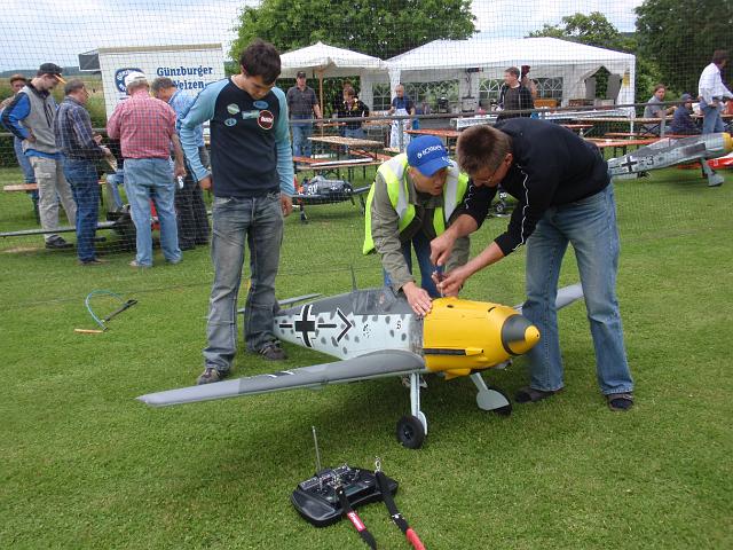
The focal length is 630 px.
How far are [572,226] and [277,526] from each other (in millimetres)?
2269

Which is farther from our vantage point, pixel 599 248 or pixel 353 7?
pixel 353 7

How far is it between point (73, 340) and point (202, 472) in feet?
8.62

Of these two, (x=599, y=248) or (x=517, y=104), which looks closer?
(x=599, y=248)

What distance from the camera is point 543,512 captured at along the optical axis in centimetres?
291

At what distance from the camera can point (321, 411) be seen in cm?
401

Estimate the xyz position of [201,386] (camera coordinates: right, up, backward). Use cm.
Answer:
(-83, -56, -314)

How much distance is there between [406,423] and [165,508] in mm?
1329

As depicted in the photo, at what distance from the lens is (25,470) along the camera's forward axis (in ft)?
11.3

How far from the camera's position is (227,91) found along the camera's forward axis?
4.21 m

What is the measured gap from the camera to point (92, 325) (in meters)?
5.73

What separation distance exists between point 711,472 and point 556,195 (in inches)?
63.7

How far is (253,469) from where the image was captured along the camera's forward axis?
11.1 ft

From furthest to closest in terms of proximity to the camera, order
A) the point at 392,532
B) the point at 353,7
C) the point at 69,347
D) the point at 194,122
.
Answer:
the point at 353,7
the point at 69,347
the point at 194,122
the point at 392,532

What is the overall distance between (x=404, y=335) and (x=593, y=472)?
123 centimetres

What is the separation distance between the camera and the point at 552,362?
397 centimetres

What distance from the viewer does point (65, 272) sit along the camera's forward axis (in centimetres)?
777

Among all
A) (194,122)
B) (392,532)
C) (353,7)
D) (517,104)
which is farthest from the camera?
(353,7)

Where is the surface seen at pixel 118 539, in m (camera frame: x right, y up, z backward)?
(-1.13, -1.21, -2.87)

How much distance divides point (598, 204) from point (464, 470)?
166 centimetres

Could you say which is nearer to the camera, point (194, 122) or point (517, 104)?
point (194, 122)

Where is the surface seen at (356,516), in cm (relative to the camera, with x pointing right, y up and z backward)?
(-4, -110, -288)

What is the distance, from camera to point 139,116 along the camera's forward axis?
23.6 ft
